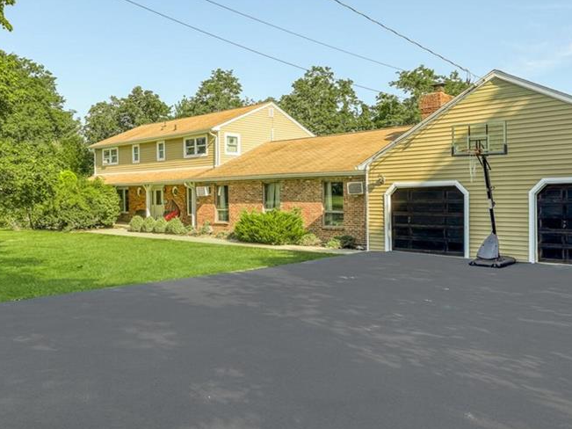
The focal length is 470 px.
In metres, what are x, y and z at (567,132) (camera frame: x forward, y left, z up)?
(12.36, -7.16, 2.12)

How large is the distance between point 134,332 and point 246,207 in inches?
579

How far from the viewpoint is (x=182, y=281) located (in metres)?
10.1

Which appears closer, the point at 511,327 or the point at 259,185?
the point at 511,327

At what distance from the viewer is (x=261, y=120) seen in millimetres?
26549

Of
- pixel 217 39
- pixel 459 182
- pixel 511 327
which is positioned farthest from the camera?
pixel 217 39

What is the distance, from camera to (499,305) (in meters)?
7.97

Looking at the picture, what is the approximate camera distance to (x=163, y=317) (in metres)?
6.97

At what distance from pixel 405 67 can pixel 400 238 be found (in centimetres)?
1106

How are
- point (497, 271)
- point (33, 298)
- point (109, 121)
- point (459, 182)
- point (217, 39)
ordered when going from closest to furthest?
point (33, 298)
point (497, 271)
point (459, 182)
point (217, 39)
point (109, 121)

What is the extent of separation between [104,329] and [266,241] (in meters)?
12.2

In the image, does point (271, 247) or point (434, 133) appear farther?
point (271, 247)

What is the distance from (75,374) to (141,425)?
4.69 feet

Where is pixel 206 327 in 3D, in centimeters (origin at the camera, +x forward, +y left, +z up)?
(645, 110, -155)

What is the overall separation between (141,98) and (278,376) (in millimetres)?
53637

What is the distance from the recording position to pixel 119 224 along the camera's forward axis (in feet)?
89.9

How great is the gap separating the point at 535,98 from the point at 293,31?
913 cm

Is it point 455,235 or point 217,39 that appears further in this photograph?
point 217,39

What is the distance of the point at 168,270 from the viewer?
1154cm

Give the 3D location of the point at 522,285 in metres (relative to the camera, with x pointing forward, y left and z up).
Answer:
(9.75, -4.72, -1.40)

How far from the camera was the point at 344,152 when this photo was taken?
1961cm

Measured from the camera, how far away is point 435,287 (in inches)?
373

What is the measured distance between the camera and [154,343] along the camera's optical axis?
5698 millimetres
